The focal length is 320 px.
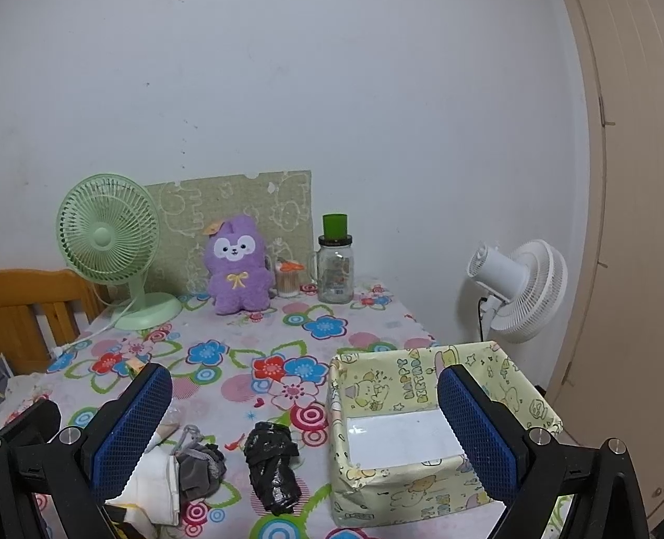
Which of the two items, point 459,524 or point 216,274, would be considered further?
point 216,274

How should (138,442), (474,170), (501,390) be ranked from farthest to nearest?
(474,170) → (501,390) → (138,442)

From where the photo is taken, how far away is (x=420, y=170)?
2.616 ft

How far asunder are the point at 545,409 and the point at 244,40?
871mm

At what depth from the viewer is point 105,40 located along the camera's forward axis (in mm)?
508

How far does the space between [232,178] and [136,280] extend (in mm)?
324

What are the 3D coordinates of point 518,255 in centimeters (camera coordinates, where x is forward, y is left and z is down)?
(79.9, -52.7, -4.0)

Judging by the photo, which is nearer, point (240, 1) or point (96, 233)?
point (96, 233)

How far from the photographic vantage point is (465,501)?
0.691 ft

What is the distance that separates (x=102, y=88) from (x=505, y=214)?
3.901 ft

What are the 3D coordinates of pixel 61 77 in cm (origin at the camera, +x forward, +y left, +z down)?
(50.3, 69.4, -52.1)

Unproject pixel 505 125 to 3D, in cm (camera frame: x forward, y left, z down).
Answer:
(80.4, -53.3, -43.3)

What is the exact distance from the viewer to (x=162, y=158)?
0.654 m

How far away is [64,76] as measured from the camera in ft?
1.659

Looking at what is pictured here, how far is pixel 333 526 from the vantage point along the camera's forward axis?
0.222m

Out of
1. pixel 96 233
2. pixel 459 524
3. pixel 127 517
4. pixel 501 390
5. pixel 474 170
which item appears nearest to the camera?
pixel 127 517

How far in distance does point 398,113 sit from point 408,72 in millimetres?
125

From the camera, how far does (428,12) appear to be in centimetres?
65.8

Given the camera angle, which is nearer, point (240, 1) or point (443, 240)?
point (240, 1)

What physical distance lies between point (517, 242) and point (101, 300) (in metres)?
1.237

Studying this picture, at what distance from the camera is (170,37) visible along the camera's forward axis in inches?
22.03

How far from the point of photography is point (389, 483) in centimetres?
18.2

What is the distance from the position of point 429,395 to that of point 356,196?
552mm
